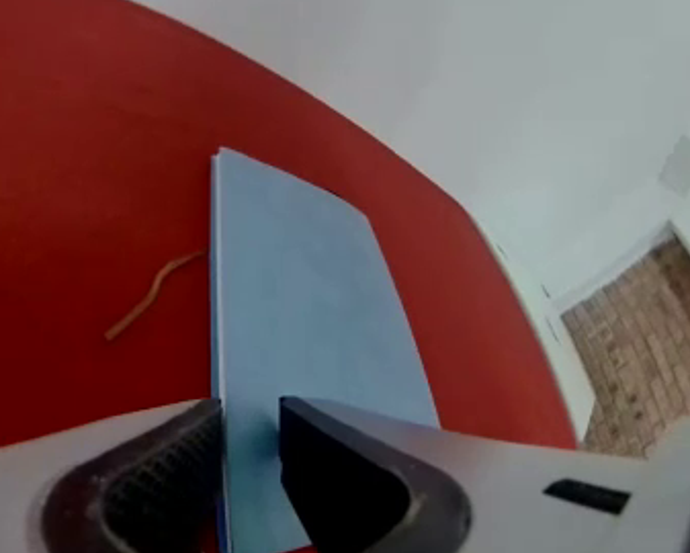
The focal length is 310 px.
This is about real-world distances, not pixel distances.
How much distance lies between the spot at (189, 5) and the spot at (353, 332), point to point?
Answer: Around 443 mm.
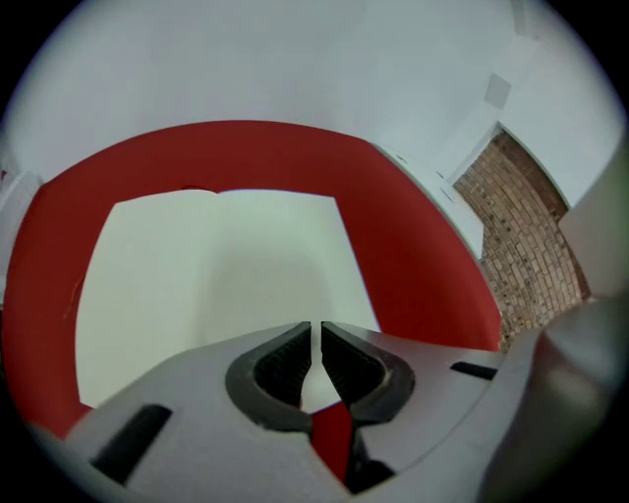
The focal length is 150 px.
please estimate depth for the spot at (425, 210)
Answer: About 338 mm.
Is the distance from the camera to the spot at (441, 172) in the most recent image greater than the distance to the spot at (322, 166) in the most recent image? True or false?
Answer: True.
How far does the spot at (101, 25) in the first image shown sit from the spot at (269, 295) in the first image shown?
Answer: Estimated: 296 mm.
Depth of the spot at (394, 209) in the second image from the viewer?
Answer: 274 mm.
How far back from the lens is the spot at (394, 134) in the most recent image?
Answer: Approximately 536 mm.
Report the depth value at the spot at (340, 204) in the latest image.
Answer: The depth is 219 mm.
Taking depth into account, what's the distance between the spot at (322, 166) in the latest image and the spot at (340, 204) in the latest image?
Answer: It comes to 110 mm.
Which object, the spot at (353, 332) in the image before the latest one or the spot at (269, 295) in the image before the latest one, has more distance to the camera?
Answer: The spot at (353, 332) in the image before the latest one sits farther back.
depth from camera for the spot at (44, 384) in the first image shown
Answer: Depth: 62 mm.
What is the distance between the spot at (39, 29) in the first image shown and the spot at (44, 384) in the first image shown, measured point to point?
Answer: About 263 mm.
